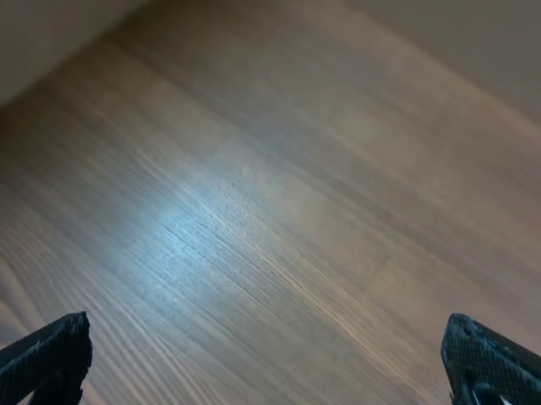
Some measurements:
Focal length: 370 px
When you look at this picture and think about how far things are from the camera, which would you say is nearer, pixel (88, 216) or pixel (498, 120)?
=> Pixel (88, 216).
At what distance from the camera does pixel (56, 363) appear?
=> 8.0 cm.
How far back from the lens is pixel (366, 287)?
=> 39.4 cm.
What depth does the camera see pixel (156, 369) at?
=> 34.8 cm.
